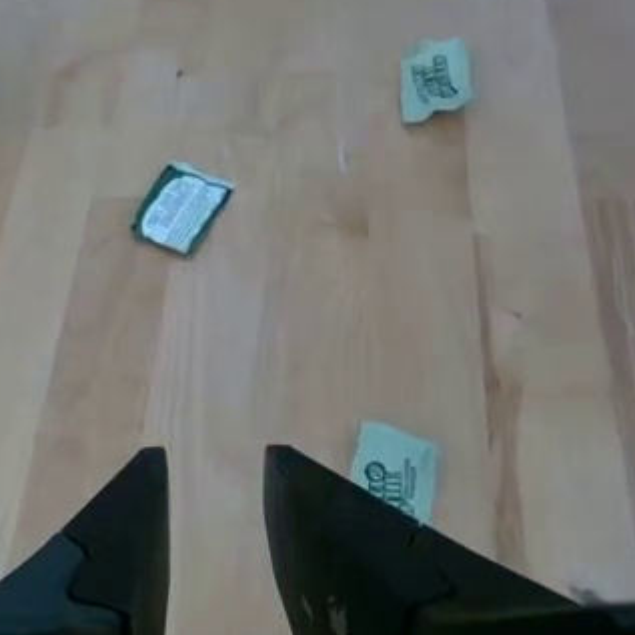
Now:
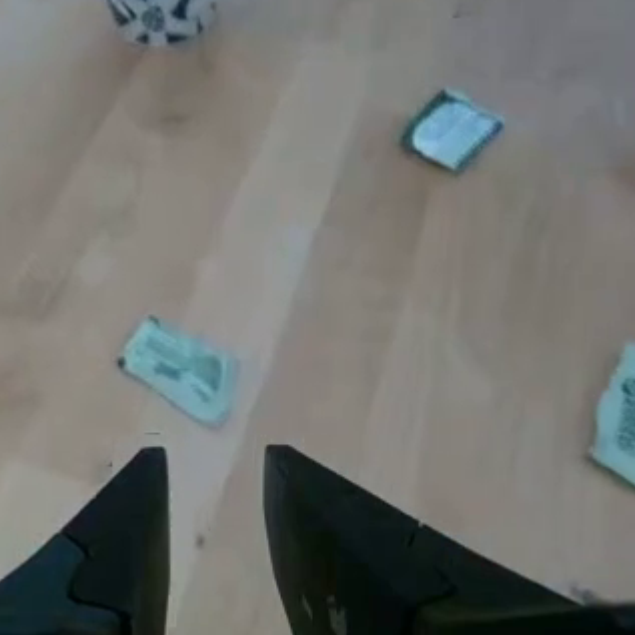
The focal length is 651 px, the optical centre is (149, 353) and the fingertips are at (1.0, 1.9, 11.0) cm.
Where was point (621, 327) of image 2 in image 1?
[359, 402]
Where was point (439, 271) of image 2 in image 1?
[181, 371]
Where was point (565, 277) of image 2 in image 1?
[303, 355]
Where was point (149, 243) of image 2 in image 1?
out of view
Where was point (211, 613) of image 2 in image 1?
out of view
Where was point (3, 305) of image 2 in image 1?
out of view
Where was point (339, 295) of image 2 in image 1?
[83, 420]
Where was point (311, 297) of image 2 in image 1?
[55, 429]
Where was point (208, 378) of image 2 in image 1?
out of view
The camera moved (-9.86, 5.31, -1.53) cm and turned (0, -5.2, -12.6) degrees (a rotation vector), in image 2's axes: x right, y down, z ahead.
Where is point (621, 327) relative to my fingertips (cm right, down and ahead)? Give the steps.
In image 1: (359, 402)
Lens distortion: small
With the camera's turn undone = (359, 402) rotated by (0, 5.2, 12.6) degrees = (409, 456)
Parallax in x = 409 - 621 = -212 px
Pixels from centre = 409 - 149 = 260 px
Depth = (focal length × move right - pixels from centre × move ahead) / parallax = (651 × (-9.86) - 260 × (-1.53)) / (-212) = (-6418.86 - (-397.8)) / (-212) = -6021.06 / (-212) = 28.4 cm
Right of the camera ≈ 20.9 cm
Down from the camera ≈ -1.1 cm
Offset = (right, down, depth) - fingertips = (20.9, -1.1, 28.4) - (1.0, 1.9, 11.0) = (19.9, -3.0, 17.4) cm
Between the fingers? no
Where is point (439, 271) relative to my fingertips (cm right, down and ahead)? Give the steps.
In image 1: (181, 371)
Lens distortion: small
With the camera's turn undone = (181, 371) rotated by (0, 5.2, 12.6) degrees = (235, 384)
Parallax in x = 235 - 439 = -204 px
Pixels from centre = 235 - 149 = 86 px
Depth = (focal length × move right - pixels from centre × move ahead) / parallax = (651 × (-9.86) - 86 × (-1.53)) / (-204) = (-6418.86 - (-131.58)) / (-204) = -6287.28 / (-204) = 30.8 cm
Right of the camera = (x - centre x) × depth / focal length = (439 - 149) × 30.8 / 651 = 13.7 cm
Down from the camera = (y - centre y) × depth / focal length = (271 - 353) × 30.8 / 651 = -3.9 cm
Offset = (right, down, depth) - fingertips = (13.7, -3.9, 30.8) - (1.0, 1.9, 11.0) = (12.7, -5.8, 19.8) cm
Between the fingers? no
